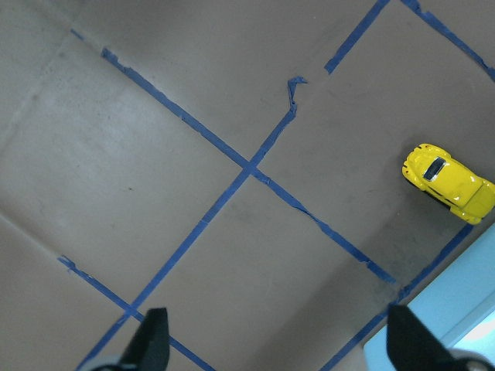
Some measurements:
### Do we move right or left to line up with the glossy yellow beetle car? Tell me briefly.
The glossy yellow beetle car? right.

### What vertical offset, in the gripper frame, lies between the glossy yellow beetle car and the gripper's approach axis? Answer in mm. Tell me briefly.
Roughly 57 mm up.

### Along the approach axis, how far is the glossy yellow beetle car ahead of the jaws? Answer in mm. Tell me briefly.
Close to 215 mm.

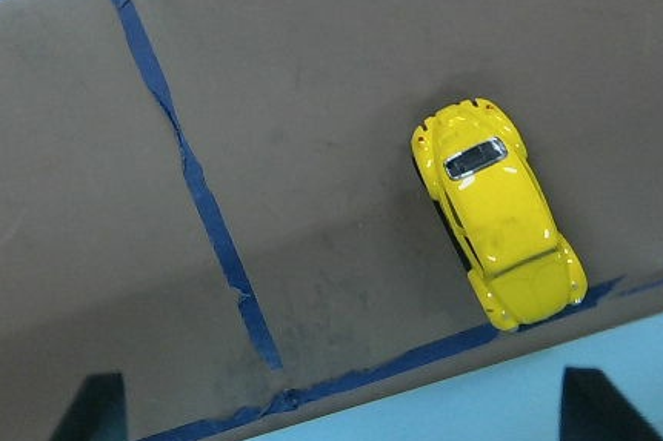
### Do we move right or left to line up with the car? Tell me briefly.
The car? right.

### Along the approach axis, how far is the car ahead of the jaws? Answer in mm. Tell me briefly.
Close to 142 mm.

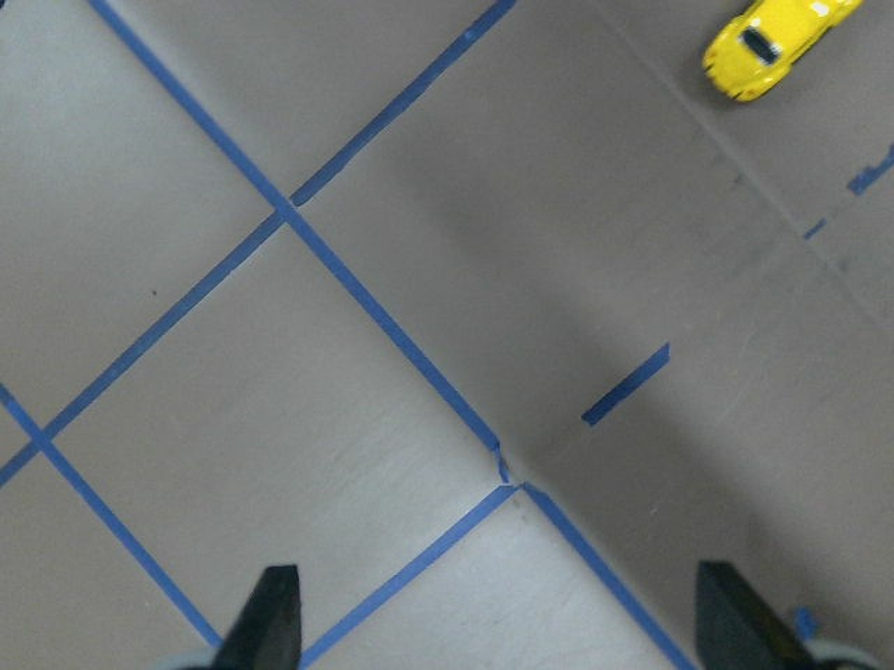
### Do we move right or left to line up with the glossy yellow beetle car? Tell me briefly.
The glossy yellow beetle car? right.

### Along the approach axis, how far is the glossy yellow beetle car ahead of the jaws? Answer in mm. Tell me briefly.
Close to 255 mm.

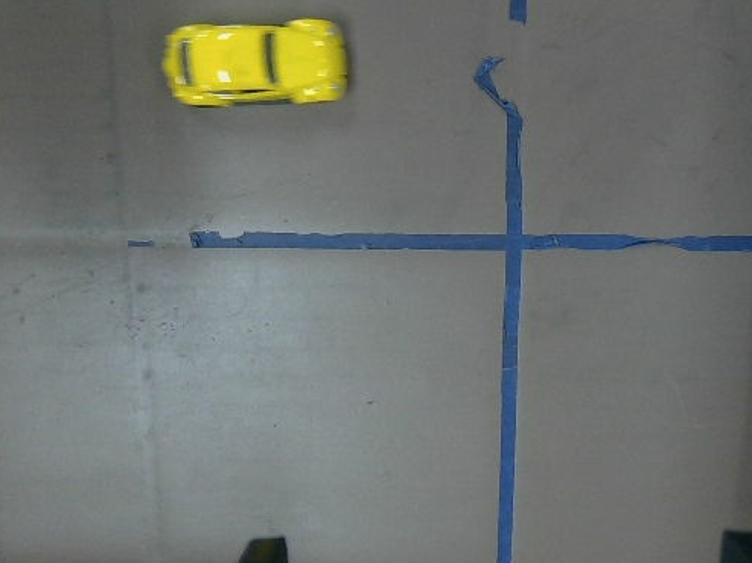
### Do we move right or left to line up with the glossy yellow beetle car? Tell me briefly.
The glossy yellow beetle car? left.

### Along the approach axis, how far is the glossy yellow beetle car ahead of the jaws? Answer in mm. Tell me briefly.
Close to 276 mm.

